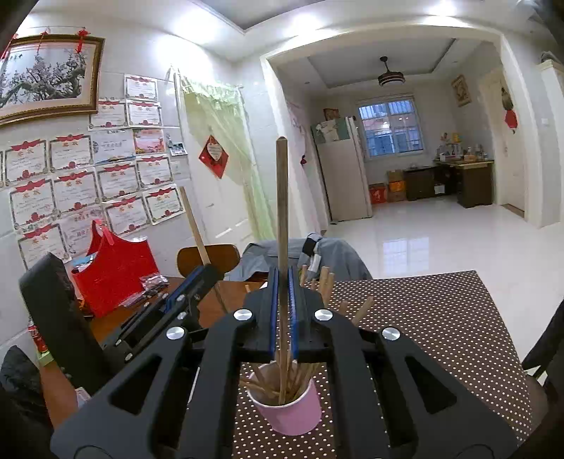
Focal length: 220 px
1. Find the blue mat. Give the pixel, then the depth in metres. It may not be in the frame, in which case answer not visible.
not visible
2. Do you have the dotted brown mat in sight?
yes
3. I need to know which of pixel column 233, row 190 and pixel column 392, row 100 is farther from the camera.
pixel column 392, row 100
